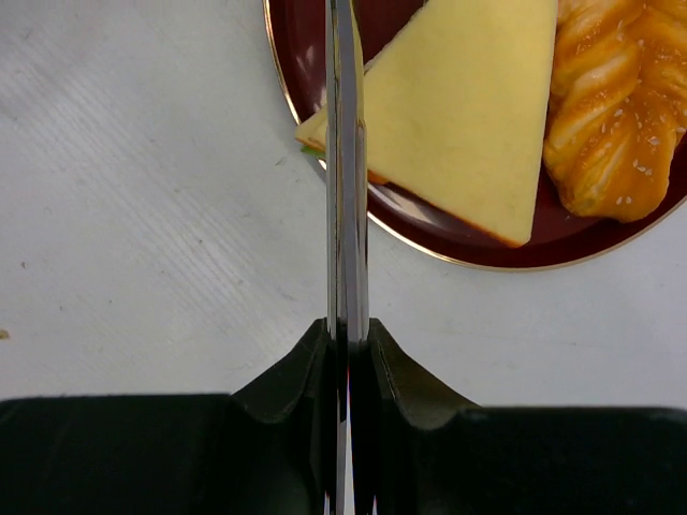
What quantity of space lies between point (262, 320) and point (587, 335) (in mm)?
232

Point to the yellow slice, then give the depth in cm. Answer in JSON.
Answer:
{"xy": [463, 118], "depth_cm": 18.0}

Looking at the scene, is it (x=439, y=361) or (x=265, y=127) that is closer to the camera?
(x=265, y=127)

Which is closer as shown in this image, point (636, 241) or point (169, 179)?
point (169, 179)

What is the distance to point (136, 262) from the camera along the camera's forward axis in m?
0.249

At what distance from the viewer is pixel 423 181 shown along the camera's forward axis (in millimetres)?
188

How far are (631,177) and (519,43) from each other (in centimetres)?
11.9

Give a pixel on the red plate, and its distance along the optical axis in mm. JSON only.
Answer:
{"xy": [429, 245], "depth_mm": 260}

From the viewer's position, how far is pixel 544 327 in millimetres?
299

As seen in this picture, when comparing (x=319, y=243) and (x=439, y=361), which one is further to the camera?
(x=439, y=361)

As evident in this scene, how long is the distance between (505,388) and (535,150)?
0.189 meters

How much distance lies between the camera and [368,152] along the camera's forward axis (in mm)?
184

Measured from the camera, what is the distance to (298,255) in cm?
26.2

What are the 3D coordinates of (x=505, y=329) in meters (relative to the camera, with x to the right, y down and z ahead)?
(0.107, 0.046, 0.295)

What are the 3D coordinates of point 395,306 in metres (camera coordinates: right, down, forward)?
(0.029, 0.028, 0.279)

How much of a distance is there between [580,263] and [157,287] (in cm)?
27.9

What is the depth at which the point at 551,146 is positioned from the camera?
0.243 m

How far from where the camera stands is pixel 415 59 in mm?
174

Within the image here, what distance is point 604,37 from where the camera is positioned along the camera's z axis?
0.221 meters
